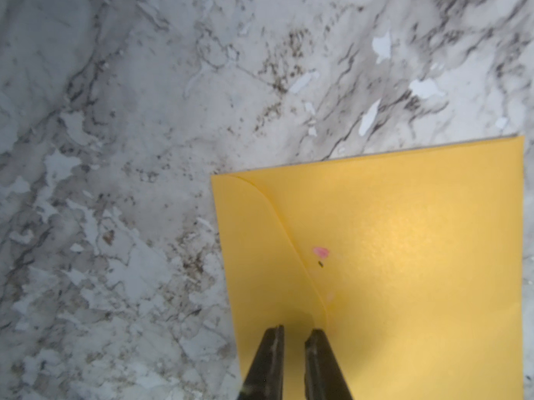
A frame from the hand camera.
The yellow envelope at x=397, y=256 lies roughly 5 cm from the fingertips.
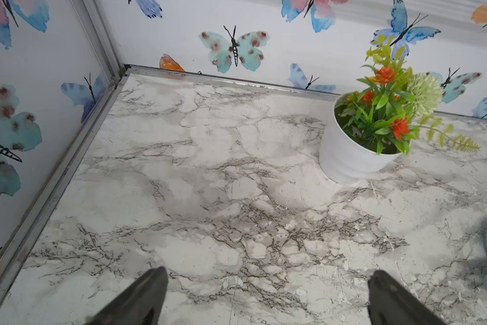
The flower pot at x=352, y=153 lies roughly 26 cm from the fingertips.
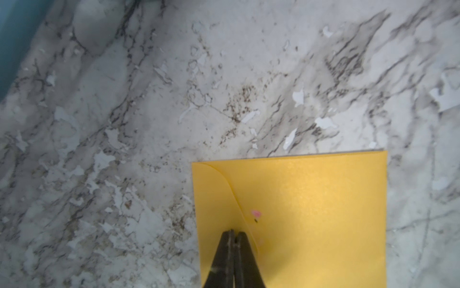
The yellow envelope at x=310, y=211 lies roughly 5 cm from the fingertips.
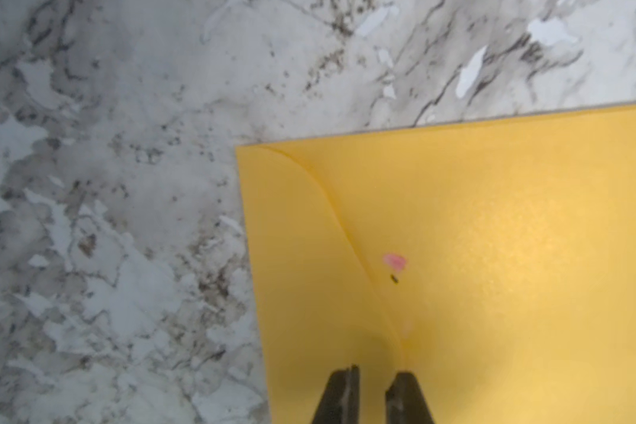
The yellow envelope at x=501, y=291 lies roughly 4 cm from the fingertips.
